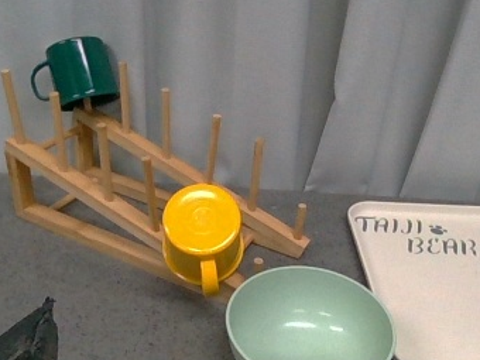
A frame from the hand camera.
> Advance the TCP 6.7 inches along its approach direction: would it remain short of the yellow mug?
yes
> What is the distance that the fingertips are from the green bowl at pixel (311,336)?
around 16.2 inches
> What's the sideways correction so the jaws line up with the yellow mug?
left: 1.5 inches
